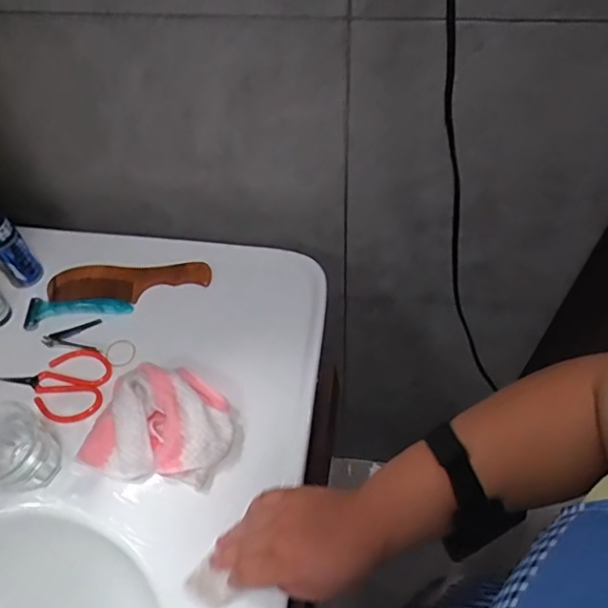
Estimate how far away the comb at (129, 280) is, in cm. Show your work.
Edges: (47, 286), (211, 281)
Actual size ≈ 18.9 cm
Size in pixels = sqrt((211 - 47)^2 + (286 - 281)^2) = 164 px
Focal length ≈ 540 px
Distance = focal length * actual size / size in pixels = 540 * 18.9 / 164 = 62.2 cm
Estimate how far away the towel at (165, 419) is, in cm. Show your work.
Edges: (112, 390), (230, 451)
Actual size ≈ 12.4 cm
Size in pixels = sqrt((230 - 112)^2 + (451 - 390)^2) = 133 px
Distance = focal length * actual size / size in pixels = 540 * 12.4 / 133 = 50.3 cm
